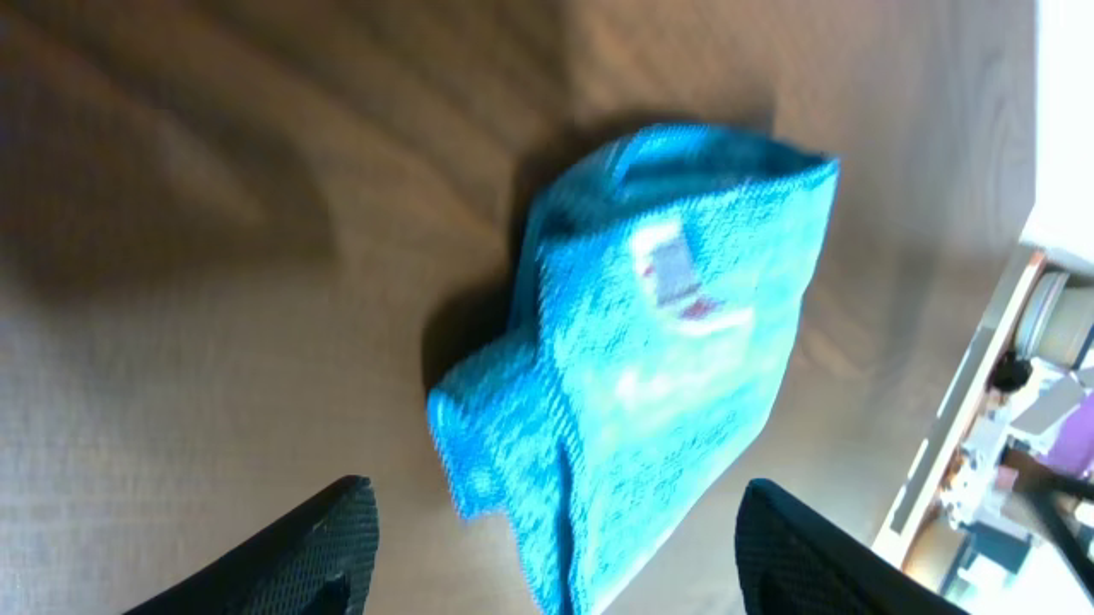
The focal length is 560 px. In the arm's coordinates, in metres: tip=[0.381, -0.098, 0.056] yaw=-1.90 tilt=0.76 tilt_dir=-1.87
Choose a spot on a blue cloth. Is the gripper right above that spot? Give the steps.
Blue cloth: at (602, 410)
Where the gripper would land: (358, 355)
Offset right in the picture ~ 0.052 m
Offset up in the picture ~ -0.021 m
Picture right, in the arm's axes = (cos(yaw), sin(yaw)) = (cos(-1.90), sin(-1.90)) = (-0.323, -0.946)
Picture up, in the arm's axes = (-sin(yaw), cos(yaw)) = (0.946, -0.323)
Move = offset right * picture right + offset up * picture up = 0.052 * (-0.323, -0.946) + (-0.021) * (0.946, -0.323) = (-0.037, -0.042) m
New position = tip + move = (0.381, -0.098) + (-0.037, -0.042) = (0.344, -0.140) m
Distance to move = sqrt((-0.037)**2 + (-0.042)**2) = 0.056 m
Lined up (within 0.02 m)? 0.056 >= 0.02, so no
